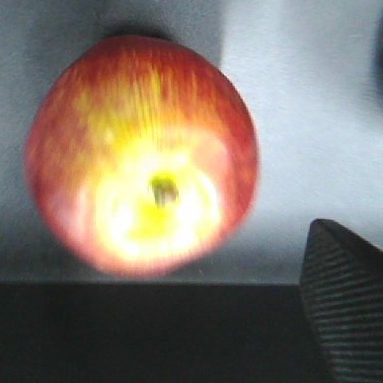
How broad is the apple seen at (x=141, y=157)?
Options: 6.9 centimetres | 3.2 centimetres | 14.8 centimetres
6.9 centimetres
